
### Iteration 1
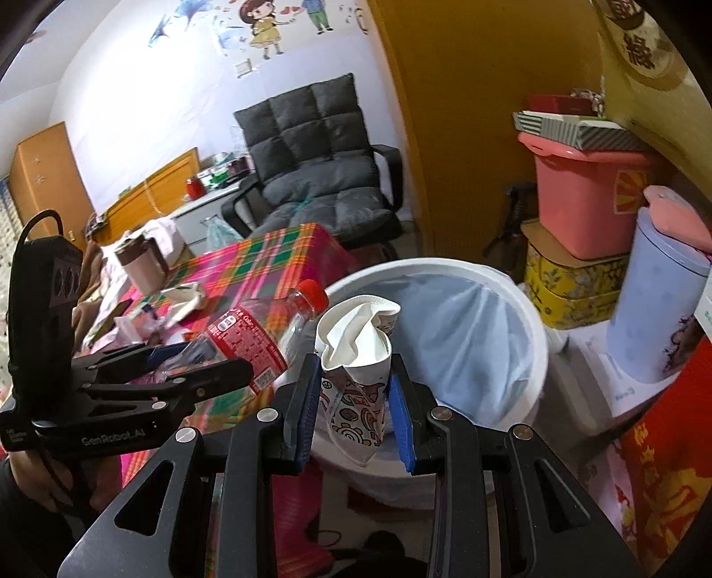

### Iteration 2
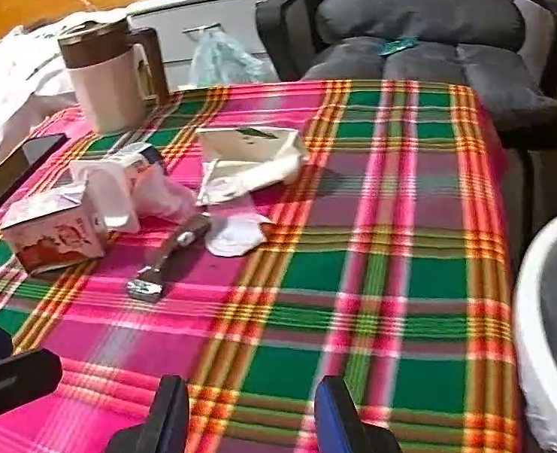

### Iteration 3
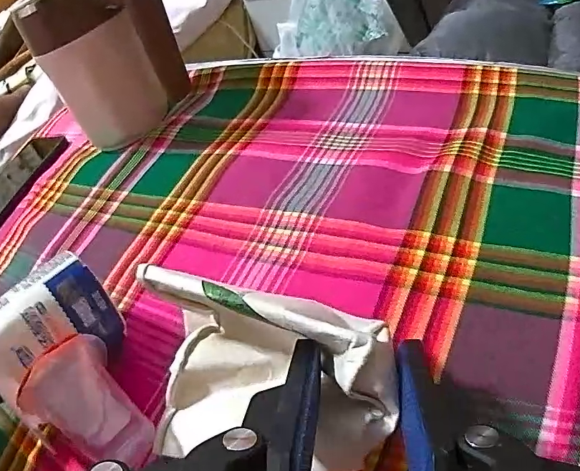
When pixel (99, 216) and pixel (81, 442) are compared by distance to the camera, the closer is pixel (81, 442).
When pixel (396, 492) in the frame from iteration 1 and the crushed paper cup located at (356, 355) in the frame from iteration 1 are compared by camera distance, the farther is pixel (396, 492) in the frame from iteration 1.
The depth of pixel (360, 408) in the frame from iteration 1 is 122 mm.
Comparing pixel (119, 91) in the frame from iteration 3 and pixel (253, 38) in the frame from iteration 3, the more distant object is pixel (253, 38) in the frame from iteration 3.
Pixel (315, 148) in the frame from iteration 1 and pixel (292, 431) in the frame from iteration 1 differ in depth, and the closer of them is pixel (292, 431) in the frame from iteration 1.
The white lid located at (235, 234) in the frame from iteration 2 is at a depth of 325 mm.
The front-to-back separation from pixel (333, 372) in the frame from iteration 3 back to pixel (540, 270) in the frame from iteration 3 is 35 mm.
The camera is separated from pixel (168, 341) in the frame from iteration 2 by 255 mm.
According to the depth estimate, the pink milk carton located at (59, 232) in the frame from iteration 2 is 313 mm from the camera.
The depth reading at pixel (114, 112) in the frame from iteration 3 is 289 mm.
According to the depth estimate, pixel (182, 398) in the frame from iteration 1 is 110 mm from the camera.
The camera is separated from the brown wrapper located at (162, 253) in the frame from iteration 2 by 306 mm.
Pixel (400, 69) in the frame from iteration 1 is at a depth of 376 mm.
